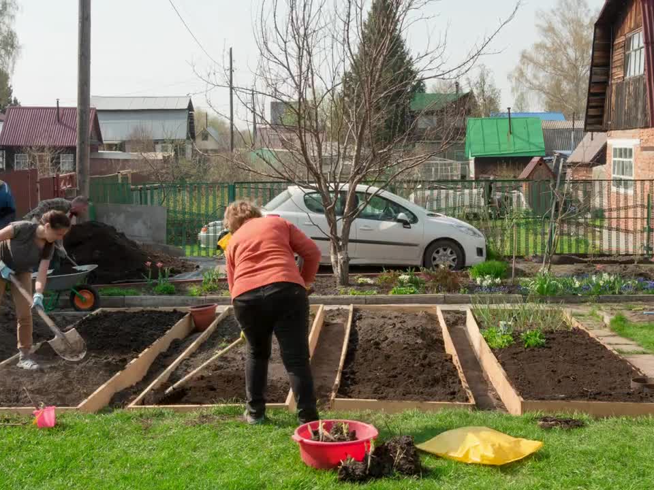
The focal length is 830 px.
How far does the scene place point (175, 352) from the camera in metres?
8.84

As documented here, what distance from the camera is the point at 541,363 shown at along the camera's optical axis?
754cm

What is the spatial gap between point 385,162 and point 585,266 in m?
4.58

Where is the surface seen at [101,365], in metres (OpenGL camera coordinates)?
(-2.06, -1.10, -7.63)

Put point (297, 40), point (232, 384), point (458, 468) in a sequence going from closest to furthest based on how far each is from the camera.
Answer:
point (458, 468)
point (232, 384)
point (297, 40)

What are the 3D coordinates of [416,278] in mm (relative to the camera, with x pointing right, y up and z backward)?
(1356, -510, -12440)

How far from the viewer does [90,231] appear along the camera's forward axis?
1377 cm

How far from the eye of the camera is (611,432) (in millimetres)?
5460

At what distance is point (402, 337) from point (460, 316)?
1892mm

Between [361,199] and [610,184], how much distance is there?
6.40 m

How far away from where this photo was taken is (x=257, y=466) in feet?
15.7

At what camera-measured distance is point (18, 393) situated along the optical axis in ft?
22.2

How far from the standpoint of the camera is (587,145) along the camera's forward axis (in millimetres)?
36503

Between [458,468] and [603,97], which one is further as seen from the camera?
[603,97]

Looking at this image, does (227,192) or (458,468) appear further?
(227,192)

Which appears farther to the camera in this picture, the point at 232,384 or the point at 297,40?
the point at 297,40

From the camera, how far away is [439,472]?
467cm

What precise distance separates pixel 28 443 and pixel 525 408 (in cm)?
346

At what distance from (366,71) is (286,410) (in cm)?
642

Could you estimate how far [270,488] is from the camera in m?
4.46

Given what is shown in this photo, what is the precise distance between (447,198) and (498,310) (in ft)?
33.6

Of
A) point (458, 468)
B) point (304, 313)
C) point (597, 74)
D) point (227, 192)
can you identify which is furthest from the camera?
point (597, 74)

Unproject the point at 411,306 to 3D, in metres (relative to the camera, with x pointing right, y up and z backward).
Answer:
(1.12, -0.81, -10.82)
